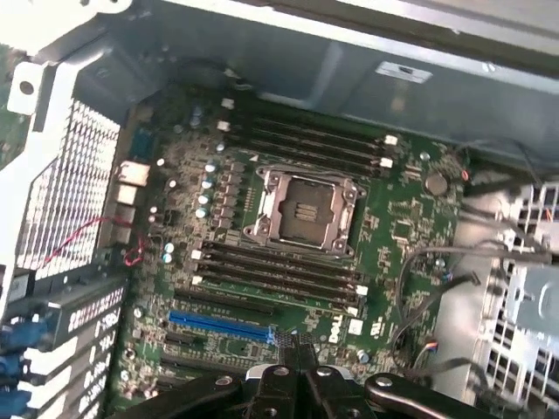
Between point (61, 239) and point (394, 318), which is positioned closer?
point (61, 239)

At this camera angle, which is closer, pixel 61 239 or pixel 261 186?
pixel 61 239

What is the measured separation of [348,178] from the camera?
314 millimetres

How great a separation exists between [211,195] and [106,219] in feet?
0.29

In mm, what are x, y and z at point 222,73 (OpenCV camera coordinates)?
(-45, -112, 273)

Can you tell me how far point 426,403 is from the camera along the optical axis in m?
0.09

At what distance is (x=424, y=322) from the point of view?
0.32 meters

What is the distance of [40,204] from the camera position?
193 millimetres

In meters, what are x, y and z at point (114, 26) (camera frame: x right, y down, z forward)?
(-0.087, -0.099, 0.181)

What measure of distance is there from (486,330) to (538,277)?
0.12 metres

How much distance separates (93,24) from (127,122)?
12.0 cm

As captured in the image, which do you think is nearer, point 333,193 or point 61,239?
point 61,239

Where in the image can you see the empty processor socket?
(306, 209)

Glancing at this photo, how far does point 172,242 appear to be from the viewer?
0.31m

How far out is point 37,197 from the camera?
18.8 centimetres

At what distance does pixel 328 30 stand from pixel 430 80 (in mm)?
82

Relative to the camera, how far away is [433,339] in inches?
12.41

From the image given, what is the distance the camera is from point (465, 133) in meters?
0.29
